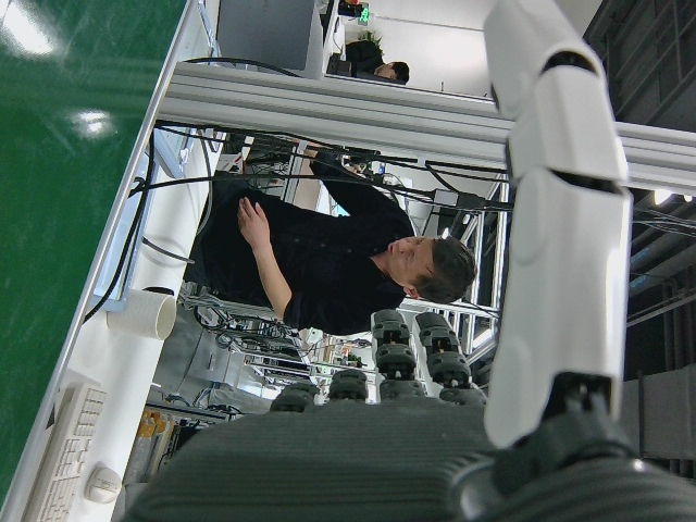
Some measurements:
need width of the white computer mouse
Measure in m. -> 0.064 m
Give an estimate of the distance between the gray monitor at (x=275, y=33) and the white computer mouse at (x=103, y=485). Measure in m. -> 1.028 m
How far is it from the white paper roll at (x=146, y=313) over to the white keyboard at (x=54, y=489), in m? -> 0.307 m
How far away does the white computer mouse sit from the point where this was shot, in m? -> 0.947 m
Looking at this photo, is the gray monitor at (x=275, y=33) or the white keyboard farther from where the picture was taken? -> the gray monitor
